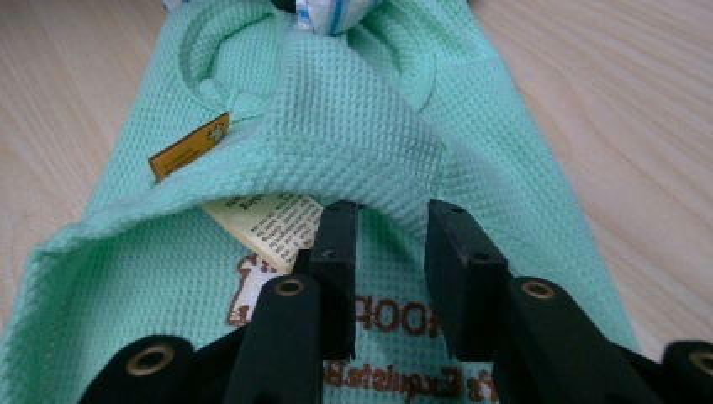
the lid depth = Not in the image
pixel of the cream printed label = [271, 224]
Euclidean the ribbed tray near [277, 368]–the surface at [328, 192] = Not in frame
